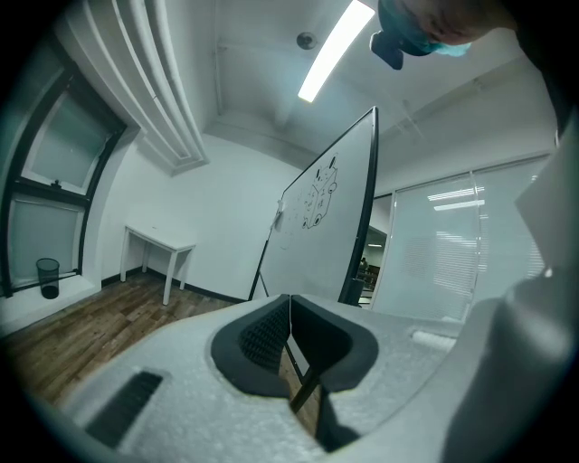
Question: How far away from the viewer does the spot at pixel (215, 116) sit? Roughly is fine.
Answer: Approximately 203 centimetres

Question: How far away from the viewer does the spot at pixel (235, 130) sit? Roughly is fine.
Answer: Approximately 215 centimetres

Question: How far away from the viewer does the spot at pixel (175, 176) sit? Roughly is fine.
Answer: Approximately 178 centimetres

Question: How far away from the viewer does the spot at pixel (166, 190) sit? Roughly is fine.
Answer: Approximately 173 centimetres

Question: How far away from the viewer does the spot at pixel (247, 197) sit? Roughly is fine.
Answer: Approximately 212 centimetres

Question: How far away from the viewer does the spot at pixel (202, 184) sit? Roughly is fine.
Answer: Approximately 192 centimetres

